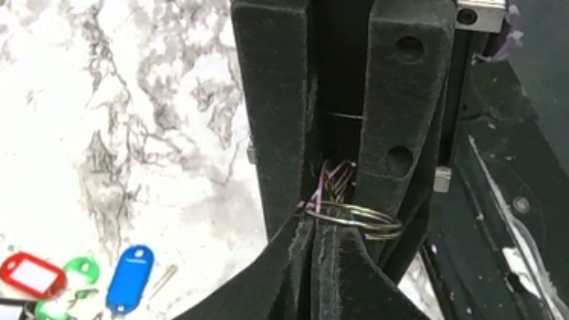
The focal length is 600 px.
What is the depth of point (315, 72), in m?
0.17
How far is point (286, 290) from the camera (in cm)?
9.2
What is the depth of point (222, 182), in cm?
43.4
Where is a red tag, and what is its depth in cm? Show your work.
Position in the image: (26, 273)
Edges: (25, 292), (41, 259)
Size in pixels = sqrt((41 - 25)^2 + (292 - 259)^2) = 37 px
True size ≈ 2.2 cm
Depth = focal length * true size / size in pixels = 600 * 2.2 / 37 = 35.7 cm
